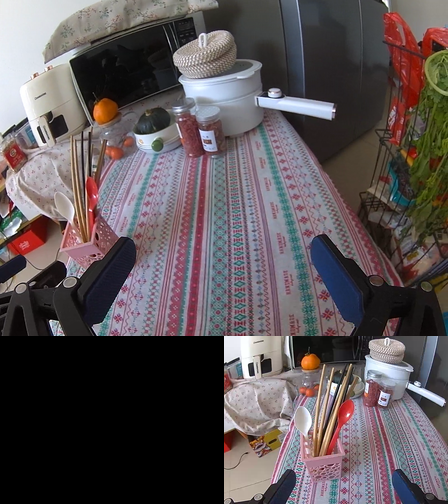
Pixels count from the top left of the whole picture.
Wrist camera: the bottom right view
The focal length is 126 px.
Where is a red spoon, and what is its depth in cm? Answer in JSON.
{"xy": [343, 420], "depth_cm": 23.5}
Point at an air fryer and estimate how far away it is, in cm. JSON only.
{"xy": [260, 351], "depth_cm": 39.4}
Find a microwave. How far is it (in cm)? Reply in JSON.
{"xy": [328, 343], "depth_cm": 49.8}
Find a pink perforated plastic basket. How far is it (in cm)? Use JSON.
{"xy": [326, 464], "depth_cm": 22.9}
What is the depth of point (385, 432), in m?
0.411
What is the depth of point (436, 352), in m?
0.425
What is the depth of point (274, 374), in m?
0.521
